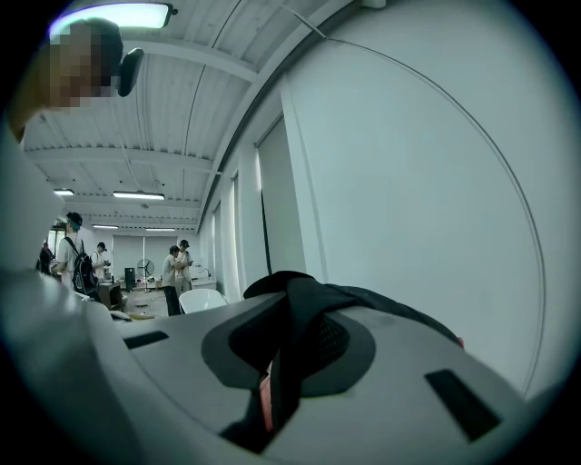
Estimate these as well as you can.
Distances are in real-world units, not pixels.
What's the spatial distance between pixel x=386, y=193 and pixel x=187, y=196?
about 4.30m
Let me know the depth of pixel x=203, y=156.
about 2.06m
Does pixel x=298, y=232 lie farther from the camera than pixel x=187, y=196?
nope
Please compute the straight-line distance between pixel x=225, y=251 and pixel x=415, y=218.
about 2.26m
Which is farther away in this picture, pixel x=386, y=193 or pixel x=238, y=130?
pixel x=238, y=130
How far is pixel x=225, y=251 from me, looking through this camera?
about 2.04m
Give the depth of pixel x=415, y=218 relative to the camera.
about 0.32m
How much distance lies between pixel x=203, y=156 and pixel x=298, y=232, point to point?
about 2.33m
